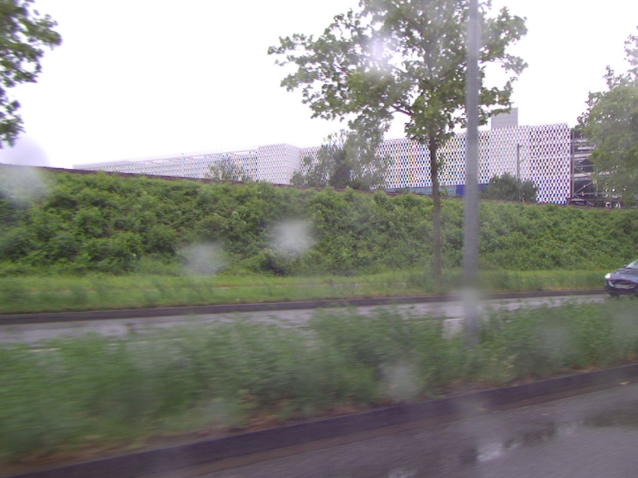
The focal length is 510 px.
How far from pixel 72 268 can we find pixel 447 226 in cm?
2322

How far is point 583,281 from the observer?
18170mm

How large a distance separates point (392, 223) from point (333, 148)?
136 feet

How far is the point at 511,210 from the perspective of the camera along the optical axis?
41.9 meters

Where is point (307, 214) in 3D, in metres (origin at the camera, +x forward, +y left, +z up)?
(31.83, 0.70, 1.43)

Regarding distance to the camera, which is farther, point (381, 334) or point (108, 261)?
point (108, 261)

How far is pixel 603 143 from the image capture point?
886 inches

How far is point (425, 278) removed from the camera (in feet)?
51.3

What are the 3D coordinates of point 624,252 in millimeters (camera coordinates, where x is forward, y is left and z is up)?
(41335, -26074, -1095)

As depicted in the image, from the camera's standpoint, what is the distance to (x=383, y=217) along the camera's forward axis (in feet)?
112

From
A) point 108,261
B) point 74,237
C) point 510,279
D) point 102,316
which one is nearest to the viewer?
point 102,316

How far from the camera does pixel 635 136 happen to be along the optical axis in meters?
22.1

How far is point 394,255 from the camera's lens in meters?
29.9

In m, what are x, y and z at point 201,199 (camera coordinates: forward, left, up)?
(30.38, 6.85, 2.19)

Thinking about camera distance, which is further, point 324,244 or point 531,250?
point 531,250

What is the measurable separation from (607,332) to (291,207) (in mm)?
26933

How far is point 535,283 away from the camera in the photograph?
666 inches

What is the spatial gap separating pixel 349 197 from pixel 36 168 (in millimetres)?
19035

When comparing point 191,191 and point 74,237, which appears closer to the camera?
point 74,237

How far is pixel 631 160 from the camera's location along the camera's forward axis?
2356 centimetres

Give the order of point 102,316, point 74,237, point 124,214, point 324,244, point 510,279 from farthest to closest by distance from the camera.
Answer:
point 324,244
point 124,214
point 74,237
point 510,279
point 102,316

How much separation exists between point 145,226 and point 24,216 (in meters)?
5.27

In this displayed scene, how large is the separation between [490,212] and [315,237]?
16.1m
